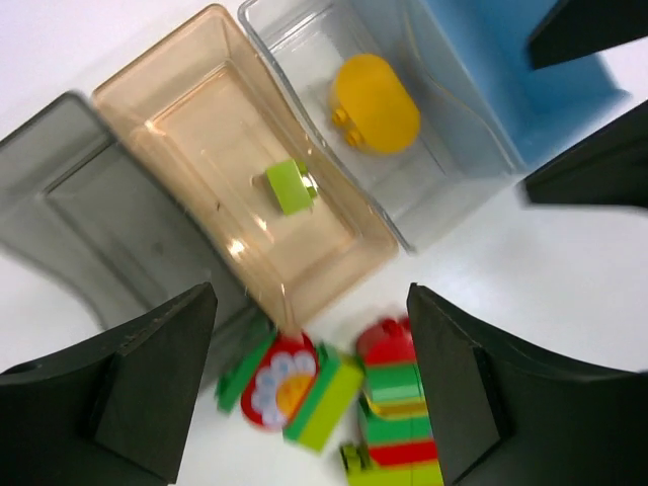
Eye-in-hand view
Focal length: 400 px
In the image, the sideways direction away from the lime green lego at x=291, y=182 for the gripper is right.
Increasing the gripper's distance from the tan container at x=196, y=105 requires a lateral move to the right.
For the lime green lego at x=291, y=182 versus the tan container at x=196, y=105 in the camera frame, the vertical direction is down.
